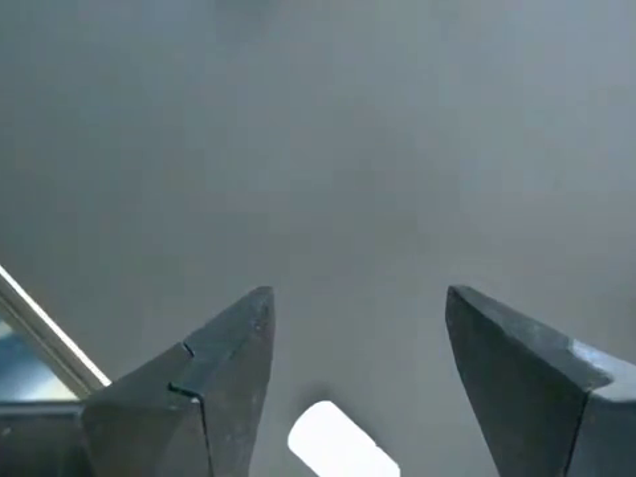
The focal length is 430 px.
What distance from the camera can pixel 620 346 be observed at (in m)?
0.255

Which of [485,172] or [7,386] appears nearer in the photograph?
[485,172]

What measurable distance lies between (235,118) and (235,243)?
0.246 ft

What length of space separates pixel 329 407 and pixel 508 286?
13.0 centimetres

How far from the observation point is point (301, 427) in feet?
0.839

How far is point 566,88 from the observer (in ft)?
0.802

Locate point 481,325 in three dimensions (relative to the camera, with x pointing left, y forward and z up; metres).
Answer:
(-0.033, 0.085, -0.017)

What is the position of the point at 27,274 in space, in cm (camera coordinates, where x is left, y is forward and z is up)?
(18.5, 27.8, -2.3)

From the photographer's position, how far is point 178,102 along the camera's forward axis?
0.262 meters

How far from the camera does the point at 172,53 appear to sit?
10.23 inches

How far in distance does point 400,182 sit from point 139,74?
0.170m

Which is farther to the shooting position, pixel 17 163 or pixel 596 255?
pixel 17 163

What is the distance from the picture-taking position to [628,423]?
0.163ft

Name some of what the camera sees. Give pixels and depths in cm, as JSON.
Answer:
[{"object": "white bottle", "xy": [339, 444], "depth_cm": 25.1}]

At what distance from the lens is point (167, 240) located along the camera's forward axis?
27.0 cm

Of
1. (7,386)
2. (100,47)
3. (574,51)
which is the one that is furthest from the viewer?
(7,386)

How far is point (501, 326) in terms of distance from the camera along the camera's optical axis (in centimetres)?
7.9

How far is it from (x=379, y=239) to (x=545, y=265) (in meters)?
0.101
